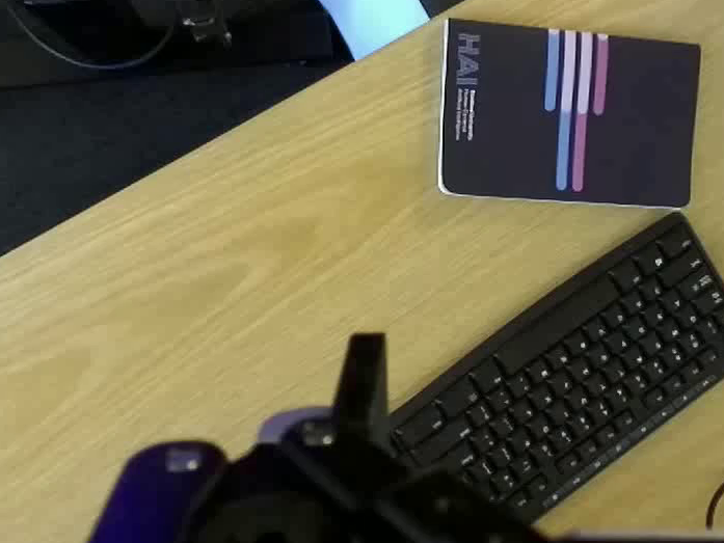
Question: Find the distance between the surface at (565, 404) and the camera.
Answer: 59.2 centimeters

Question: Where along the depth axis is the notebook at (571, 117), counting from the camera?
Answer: 56.8 centimeters

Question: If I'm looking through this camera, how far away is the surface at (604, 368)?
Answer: 59.0 centimeters

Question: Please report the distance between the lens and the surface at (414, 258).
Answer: 58.3 centimeters

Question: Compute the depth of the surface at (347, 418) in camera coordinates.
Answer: 12.4 centimeters

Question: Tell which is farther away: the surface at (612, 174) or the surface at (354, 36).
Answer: The surface at (354, 36)

